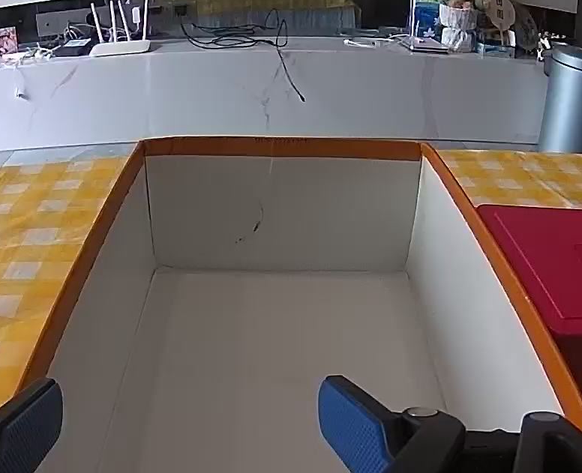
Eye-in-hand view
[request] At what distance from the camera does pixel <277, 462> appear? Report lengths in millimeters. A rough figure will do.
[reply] 276 mm
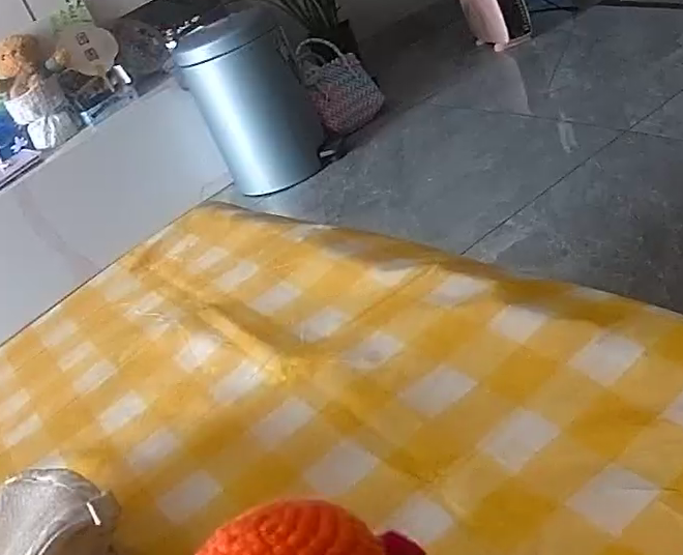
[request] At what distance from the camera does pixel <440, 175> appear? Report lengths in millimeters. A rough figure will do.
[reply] 1510 mm
